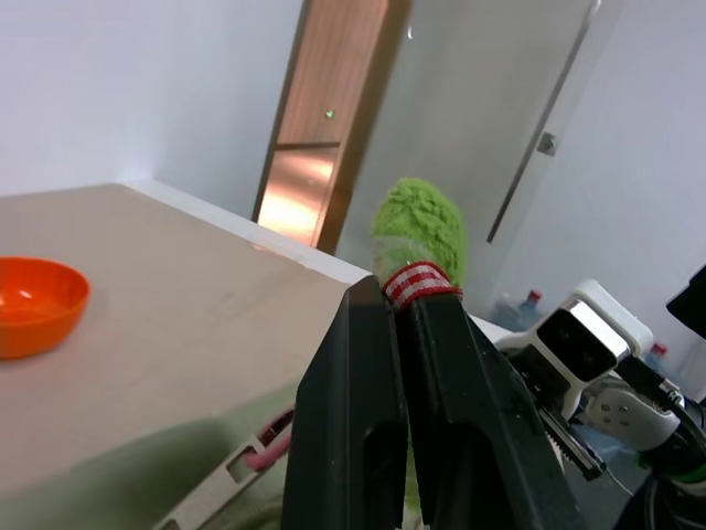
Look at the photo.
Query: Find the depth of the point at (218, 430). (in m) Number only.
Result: 0.353
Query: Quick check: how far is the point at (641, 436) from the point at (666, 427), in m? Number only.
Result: 0.019
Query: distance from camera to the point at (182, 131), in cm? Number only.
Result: 87.9
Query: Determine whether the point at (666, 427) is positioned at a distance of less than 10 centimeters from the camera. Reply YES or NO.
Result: NO
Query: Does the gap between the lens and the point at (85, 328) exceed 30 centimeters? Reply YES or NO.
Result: YES
